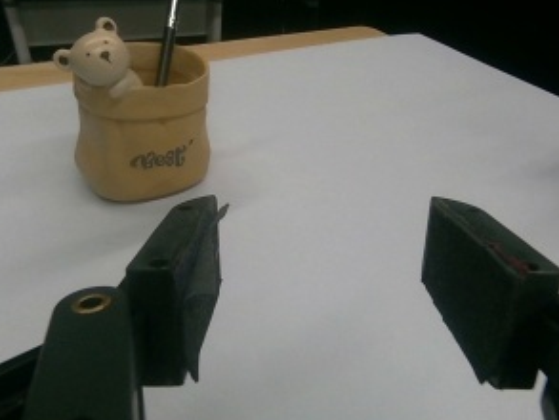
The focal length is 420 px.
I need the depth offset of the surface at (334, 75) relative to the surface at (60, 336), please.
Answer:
It's 415 mm farther away.
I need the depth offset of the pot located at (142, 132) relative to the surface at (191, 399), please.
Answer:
It's 60 mm farther away.
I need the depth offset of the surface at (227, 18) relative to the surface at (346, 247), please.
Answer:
It's 1959 mm farther away.
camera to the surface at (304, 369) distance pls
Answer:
About 194 mm from the camera.
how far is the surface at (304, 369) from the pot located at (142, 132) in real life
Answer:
About 154 mm apart.
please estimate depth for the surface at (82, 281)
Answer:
Maybe 212 mm.
